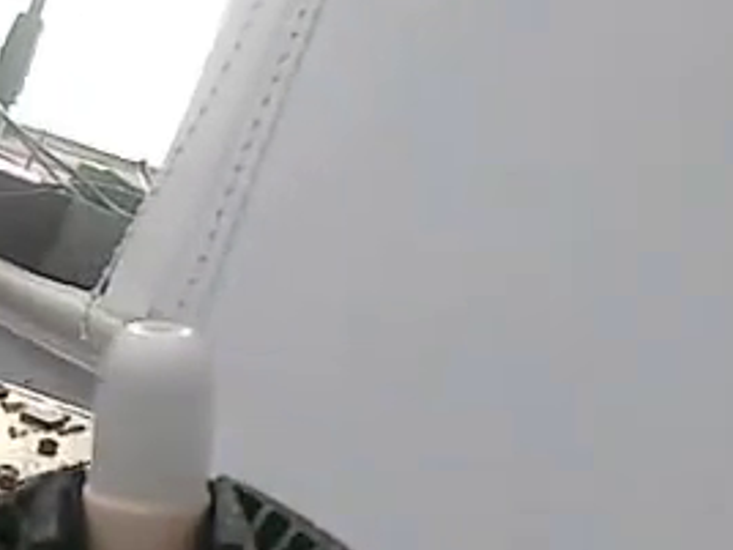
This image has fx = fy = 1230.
1. If I'm looking through this camera, how far away is pixel (x=485, y=477)?
A: 824 mm
B: 539 mm
B
2. Is pixel (x=425, y=247) nearer the camera than the cream pen at pixel (x=149, y=403), or is it the reverse?
A: pixel (x=425, y=247)
B: the cream pen at pixel (x=149, y=403)
B
3. distance from camera to pixel (x=228, y=108)?
A: 315 mm
B: 686 mm
B
4. Checking: how far is pixel (x=603, y=4) from my camera right now?
A: 573 mm
B: 306 mm
A
5. please estimate depth for pixel (x=668, y=214)
A: 845 mm
B: 529 mm
B
6. Could you estimate how far pixel (x=715, y=425) is from the camera?
A: 242 mm
B: 495 mm
B
